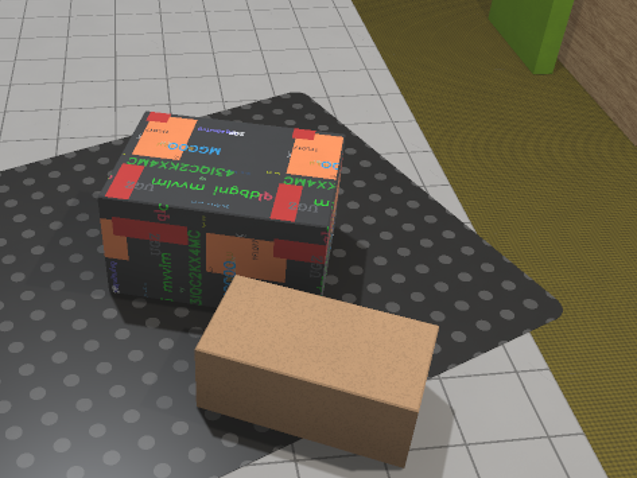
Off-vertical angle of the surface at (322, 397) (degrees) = 0
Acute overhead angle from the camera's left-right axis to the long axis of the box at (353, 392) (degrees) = 16
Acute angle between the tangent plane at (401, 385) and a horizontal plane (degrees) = 0
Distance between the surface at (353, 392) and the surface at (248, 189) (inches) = 5.2
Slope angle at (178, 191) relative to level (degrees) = 0
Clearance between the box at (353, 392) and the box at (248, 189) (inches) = 0.6
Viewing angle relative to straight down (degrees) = 51
